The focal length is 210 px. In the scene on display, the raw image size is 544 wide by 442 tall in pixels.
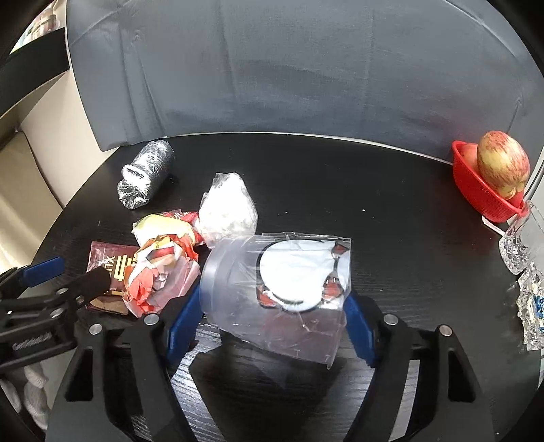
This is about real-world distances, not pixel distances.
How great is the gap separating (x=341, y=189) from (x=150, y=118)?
1.168 ft

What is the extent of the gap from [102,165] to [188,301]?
16.13 inches

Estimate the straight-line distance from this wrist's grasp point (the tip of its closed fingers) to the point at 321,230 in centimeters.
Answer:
8.1

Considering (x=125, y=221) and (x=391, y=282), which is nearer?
(x=391, y=282)

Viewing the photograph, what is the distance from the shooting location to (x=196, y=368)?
0.365ft

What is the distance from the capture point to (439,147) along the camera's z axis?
0.262m

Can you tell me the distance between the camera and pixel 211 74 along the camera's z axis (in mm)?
246

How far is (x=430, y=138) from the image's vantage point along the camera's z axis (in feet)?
0.840

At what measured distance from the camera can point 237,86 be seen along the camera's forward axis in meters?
0.262

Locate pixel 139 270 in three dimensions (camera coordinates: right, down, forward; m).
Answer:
(-0.084, 0.029, 0.114)

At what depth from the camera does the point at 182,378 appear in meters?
0.105

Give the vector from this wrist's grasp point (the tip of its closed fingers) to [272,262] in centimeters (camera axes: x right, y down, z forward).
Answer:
(0.1, -1.9, -3.1)

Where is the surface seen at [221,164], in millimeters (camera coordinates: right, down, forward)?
(-64, -83, 268)

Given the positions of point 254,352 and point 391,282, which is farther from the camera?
point 391,282

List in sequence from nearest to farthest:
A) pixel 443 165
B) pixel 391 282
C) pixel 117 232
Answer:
pixel 391 282 < pixel 117 232 < pixel 443 165

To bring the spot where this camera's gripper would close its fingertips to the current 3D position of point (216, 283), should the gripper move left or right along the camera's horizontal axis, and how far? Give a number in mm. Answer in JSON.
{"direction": "left", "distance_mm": 28}

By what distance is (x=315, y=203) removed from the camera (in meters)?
0.212

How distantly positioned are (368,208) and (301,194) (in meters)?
0.075

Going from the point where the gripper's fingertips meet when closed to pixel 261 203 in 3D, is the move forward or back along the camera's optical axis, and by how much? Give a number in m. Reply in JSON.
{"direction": "forward", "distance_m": 0.085}

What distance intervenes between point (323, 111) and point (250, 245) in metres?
0.262

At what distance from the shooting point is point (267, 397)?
0.099 m

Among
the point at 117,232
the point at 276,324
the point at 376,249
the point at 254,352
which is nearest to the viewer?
the point at 276,324

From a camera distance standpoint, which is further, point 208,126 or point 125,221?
point 208,126

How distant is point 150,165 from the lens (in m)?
0.204

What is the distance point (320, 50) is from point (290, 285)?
0.290m

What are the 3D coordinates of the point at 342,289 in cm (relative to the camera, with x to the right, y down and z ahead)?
(3.3, 2.9, 8.6)

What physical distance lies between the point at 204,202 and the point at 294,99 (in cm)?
22.1
